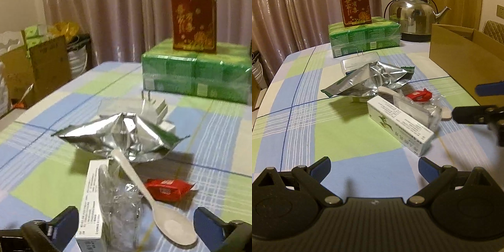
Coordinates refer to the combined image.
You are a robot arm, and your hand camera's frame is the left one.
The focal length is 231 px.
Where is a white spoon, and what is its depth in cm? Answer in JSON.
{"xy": [161, 213], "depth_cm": 27.2}
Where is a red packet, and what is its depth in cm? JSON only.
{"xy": [167, 189], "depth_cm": 27.9}
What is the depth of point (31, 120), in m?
0.501
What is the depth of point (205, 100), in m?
0.509
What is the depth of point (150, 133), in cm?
29.9
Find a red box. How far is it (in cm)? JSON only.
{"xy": [193, 20], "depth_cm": 45.9}
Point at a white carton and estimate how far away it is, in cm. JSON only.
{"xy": [93, 213], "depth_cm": 23.2}
